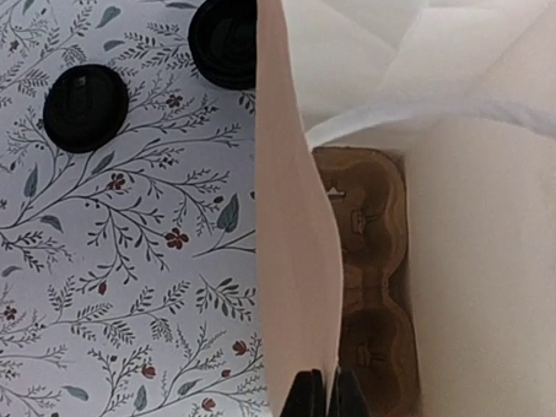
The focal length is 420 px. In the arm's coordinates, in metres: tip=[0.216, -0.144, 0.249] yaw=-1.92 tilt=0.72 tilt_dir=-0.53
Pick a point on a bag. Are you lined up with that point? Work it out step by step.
Bag: at (540, 274)
Spot straight below the gripper: (277, 316)
Offset right in the picture ~ 0.098 m
Offset up in the picture ~ 0.027 m
Picture right, in the arm's axes = (cos(yaw), sin(yaw)) = (cos(-1.92), sin(-1.92)) = (-0.342, -0.940)
Picture up, in the arm's axes = (-sin(yaw), cos(yaw)) = (0.940, -0.342)
Move = offset right * picture right + offset up * picture up = 0.098 * (-0.342, -0.940) + 0.027 * (0.940, -0.342) = (-0.008, -0.101) m
Goal = tip + move = (0.216, -0.144) + (-0.008, -0.101) = (0.208, -0.245) m
Length of the move = sqrt((-0.008)**2 + (-0.101)**2) = 0.101 m
Lined up (within 0.02 m)? 0.101 >= 0.02, so no
